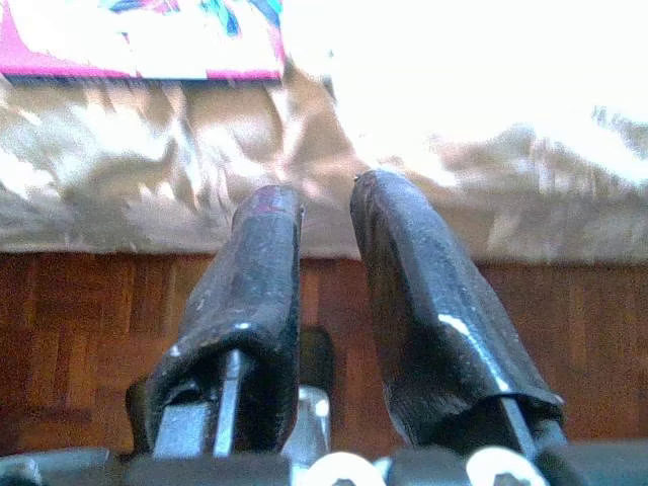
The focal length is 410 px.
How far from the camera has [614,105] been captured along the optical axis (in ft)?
0.794

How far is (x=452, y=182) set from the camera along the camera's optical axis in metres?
0.285

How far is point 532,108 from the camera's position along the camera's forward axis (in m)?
0.244

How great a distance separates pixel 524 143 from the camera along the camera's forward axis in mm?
259

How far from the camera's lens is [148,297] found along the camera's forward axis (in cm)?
72.1

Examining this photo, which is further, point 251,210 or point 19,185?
point 19,185

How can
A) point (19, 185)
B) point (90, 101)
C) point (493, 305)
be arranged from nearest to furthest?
point (493, 305)
point (90, 101)
point (19, 185)

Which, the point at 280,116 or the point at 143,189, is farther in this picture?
the point at 143,189

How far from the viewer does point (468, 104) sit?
24.4 centimetres

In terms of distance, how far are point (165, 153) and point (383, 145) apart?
14.8 cm

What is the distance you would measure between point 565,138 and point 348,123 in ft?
0.460

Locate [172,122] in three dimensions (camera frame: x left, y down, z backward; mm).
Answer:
(99, -75, -259)

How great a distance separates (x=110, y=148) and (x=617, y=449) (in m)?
0.299

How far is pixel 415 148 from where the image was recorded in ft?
0.866

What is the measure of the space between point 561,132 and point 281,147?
0.180 m

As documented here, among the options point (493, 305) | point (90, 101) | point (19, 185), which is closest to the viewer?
point (493, 305)

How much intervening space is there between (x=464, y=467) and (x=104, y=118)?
28.0 centimetres

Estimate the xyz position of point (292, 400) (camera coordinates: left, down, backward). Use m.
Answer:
(0.005, 0.026, -0.065)

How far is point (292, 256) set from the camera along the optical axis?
2.55 inches

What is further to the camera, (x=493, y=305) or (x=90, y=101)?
(x=90, y=101)

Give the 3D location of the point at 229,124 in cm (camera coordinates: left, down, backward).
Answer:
(6.2, -7.3, -25.9)

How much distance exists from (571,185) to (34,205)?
43.2 cm

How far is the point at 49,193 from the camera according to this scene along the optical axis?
1.035 ft
